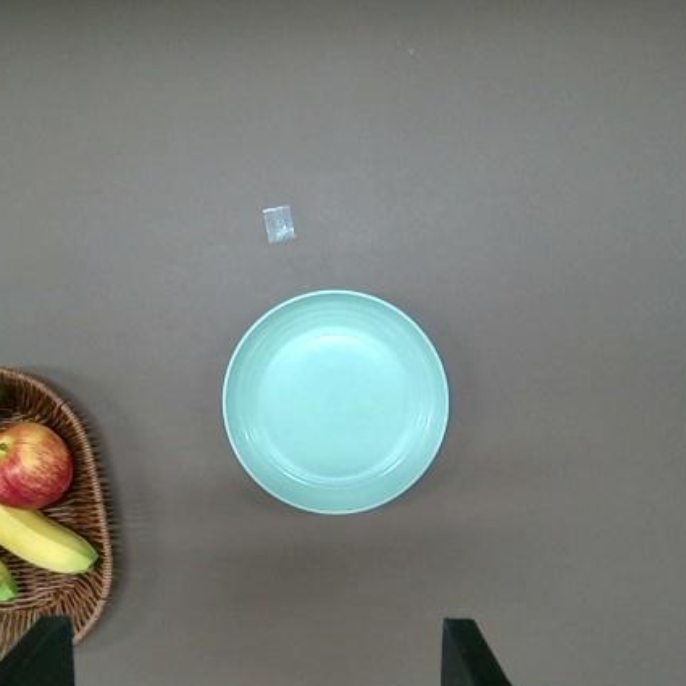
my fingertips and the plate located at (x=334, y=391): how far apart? 41.0 cm
